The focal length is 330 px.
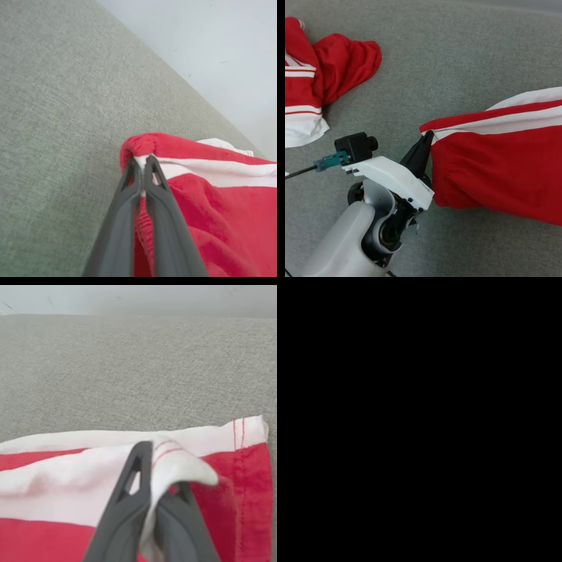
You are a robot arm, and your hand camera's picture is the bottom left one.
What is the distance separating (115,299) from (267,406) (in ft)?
1.93

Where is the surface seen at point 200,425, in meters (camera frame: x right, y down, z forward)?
(0.038, 0.001, 0.202)

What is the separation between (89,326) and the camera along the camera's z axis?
36.7cm

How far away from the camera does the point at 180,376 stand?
0.790 feet

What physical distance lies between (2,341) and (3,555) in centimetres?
32.5

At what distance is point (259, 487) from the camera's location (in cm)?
15.7

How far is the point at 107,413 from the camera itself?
245 mm

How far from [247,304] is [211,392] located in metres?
0.37

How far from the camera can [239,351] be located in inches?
9.23

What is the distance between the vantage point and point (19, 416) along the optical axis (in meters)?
0.29

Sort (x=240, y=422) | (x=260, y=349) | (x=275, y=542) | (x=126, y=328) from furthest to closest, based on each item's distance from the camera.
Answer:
(x=126, y=328), (x=260, y=349), (x=240, y=422), (x=275, y=542)

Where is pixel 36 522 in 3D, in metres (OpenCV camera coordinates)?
(-0.056, 0.055, 0.191)

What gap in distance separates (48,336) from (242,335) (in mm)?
237

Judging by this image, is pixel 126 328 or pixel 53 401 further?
pixel 126 328

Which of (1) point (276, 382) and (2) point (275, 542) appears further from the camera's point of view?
(1) point (276, 382)

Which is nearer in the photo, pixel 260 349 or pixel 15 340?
pixel 260 349

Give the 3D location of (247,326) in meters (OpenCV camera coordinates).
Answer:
(0.087, -0.077, 0.255)

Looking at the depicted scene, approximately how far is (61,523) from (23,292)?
2.913 ft

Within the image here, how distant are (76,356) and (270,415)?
0.20 metres

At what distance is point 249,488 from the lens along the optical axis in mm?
157

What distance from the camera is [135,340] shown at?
305mm

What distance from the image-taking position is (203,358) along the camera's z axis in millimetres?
245

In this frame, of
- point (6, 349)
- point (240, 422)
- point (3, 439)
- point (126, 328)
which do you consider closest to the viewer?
point (240, 422)
